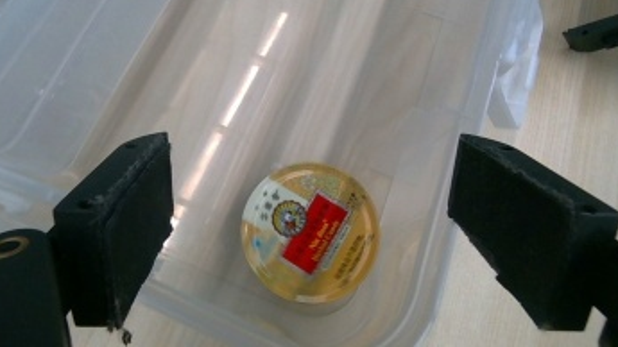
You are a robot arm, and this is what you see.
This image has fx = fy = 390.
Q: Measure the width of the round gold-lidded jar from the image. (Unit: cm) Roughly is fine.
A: 7 cm
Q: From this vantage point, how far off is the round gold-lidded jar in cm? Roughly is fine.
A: 21 cm
